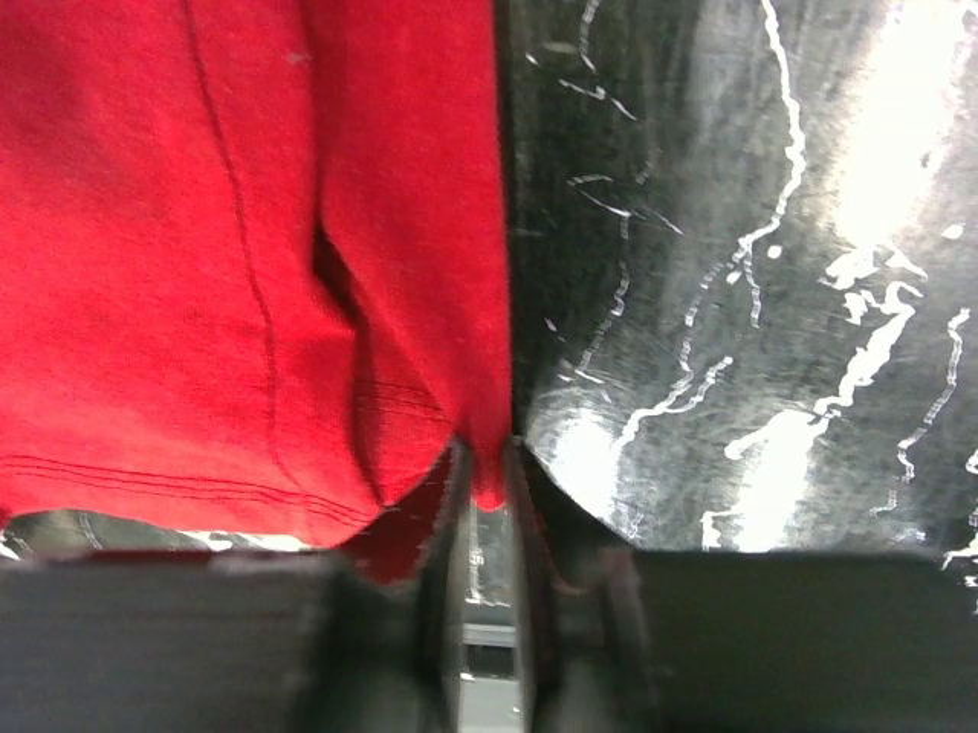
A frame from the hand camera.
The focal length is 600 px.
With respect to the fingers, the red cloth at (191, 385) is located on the left.
